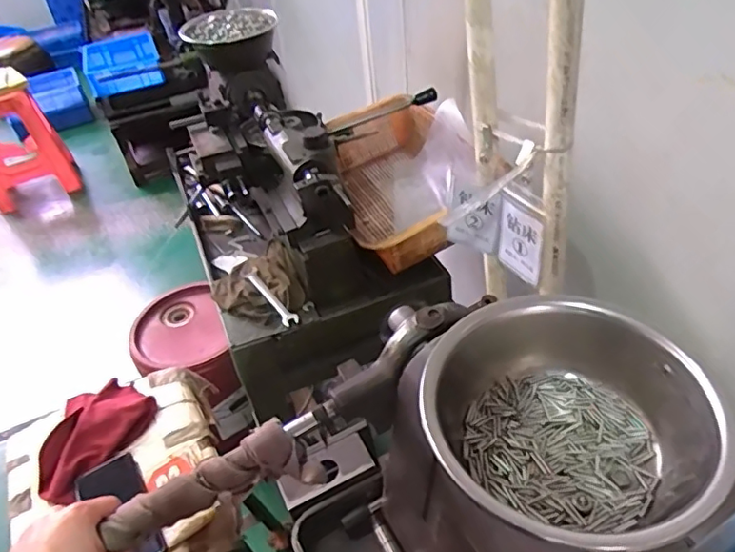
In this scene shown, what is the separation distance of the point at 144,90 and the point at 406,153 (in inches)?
69.65

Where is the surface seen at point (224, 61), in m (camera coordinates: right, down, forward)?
(-0.253, -0.378, 1.015)

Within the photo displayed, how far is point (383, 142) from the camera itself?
120.6cm

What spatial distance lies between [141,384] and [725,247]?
84.7 centimetres

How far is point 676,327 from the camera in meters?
0.861

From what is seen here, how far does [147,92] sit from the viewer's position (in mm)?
2600

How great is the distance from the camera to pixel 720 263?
770mm

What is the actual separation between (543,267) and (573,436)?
246mm

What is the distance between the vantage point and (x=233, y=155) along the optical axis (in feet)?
3.146

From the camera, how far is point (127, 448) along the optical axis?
754mm

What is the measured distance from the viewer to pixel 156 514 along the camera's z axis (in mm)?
445

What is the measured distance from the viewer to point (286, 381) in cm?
93.7

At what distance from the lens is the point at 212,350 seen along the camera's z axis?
1328 mm

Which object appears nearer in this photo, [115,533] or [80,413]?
[115,533]

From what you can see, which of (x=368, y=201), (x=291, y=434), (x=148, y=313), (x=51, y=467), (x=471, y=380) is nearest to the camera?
(x=471, y=380)

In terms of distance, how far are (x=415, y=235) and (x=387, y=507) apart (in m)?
0.411

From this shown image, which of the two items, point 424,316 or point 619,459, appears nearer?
point 619,459

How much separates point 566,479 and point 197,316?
4.137 ft

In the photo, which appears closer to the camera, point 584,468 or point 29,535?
point 584,468

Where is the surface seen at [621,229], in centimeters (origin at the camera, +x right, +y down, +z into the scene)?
(39.5, -7.3, 87.9)

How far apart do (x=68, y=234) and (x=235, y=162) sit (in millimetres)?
2039

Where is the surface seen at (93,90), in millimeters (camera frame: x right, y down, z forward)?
(-1224, -829, 2572)

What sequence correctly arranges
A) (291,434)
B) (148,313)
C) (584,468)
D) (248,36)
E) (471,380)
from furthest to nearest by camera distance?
(148,313), (248,36), (291,434), (471,380), (584,468)
